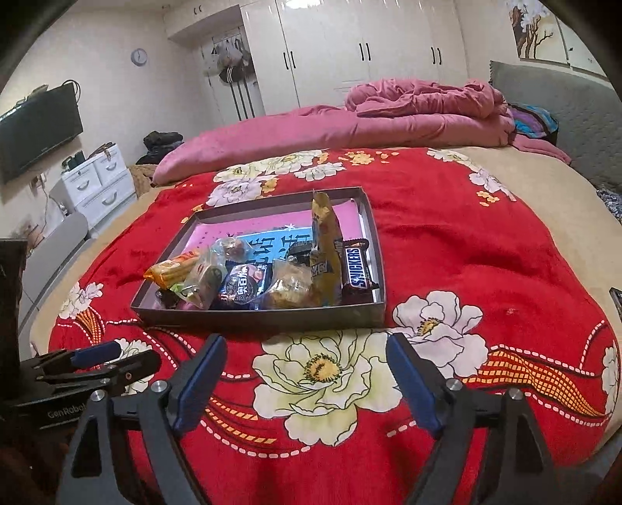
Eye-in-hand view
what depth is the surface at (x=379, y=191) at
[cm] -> 36.8 cm
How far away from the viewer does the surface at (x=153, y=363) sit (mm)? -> 144 mm
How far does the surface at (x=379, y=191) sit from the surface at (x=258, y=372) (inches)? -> 12.8 in
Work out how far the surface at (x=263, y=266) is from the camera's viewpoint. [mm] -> 255 mm
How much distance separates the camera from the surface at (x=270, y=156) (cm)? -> 64.3 cm
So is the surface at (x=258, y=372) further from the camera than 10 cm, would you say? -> yes
